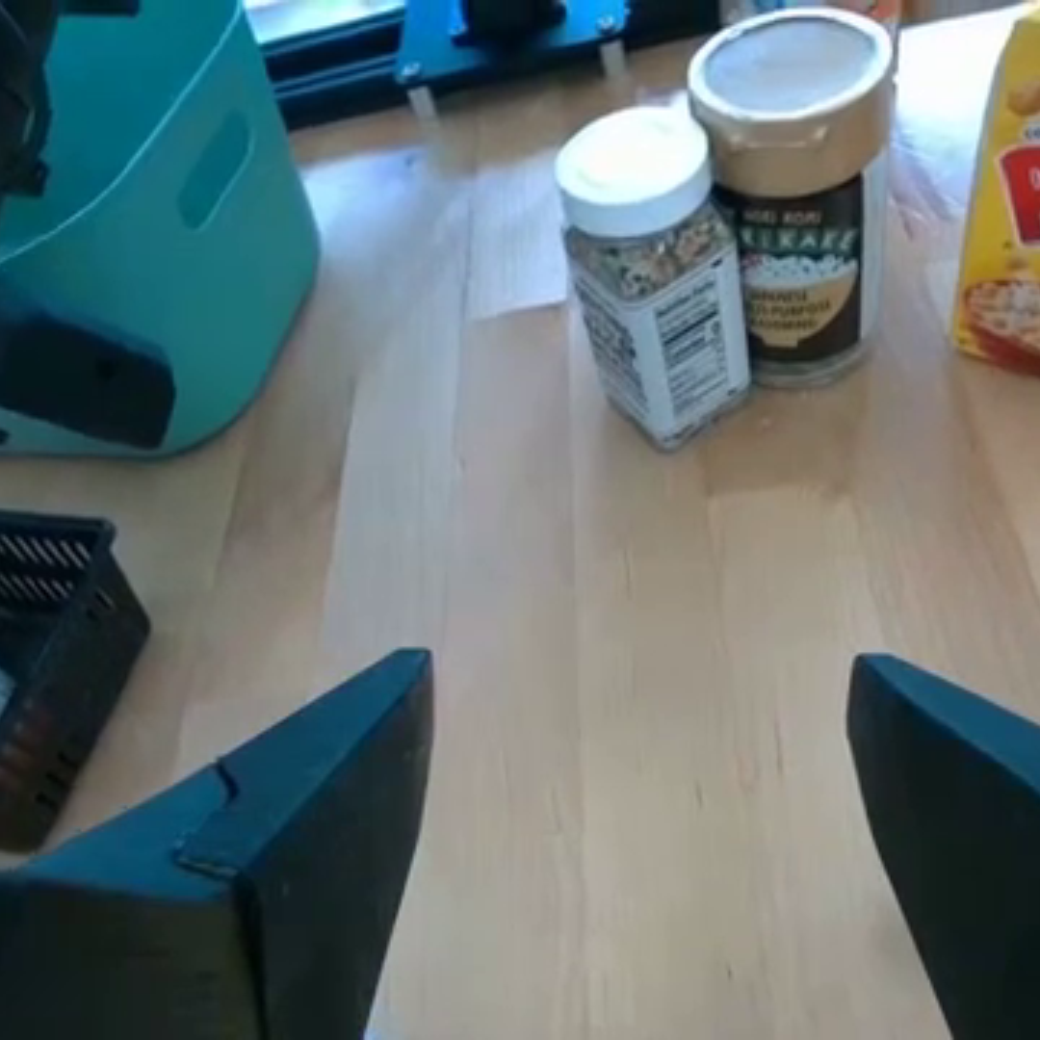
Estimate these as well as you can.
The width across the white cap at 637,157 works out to 2 inches.
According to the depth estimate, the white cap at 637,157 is 11 inches from the camera.
